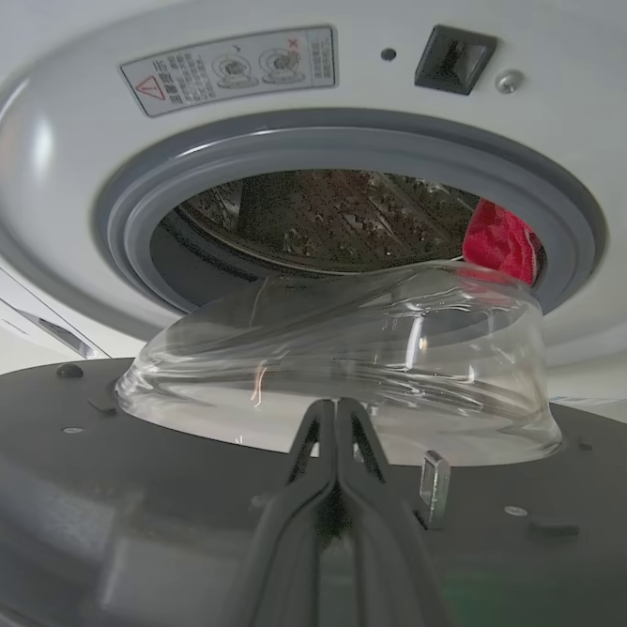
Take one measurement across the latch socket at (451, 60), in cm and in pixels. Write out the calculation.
Physical size ≈ 2.3 cm
Opposite edges: (422, 54), (485, 68)
Size in pixels = √((485 - 422)² + (68 - 54)²) = 65 px
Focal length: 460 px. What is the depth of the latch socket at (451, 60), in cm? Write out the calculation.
Depth = focal length × physical size / size in pixels = 460 × 2.3 / 65 = 16.3 cm
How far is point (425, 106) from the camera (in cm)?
17.8
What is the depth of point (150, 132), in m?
0.203
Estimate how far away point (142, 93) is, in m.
0.180
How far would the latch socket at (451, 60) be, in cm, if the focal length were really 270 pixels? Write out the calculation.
Depth = focal length × physical size / size in pixels = 270 × 2.3 / 65 = 9.6 cm
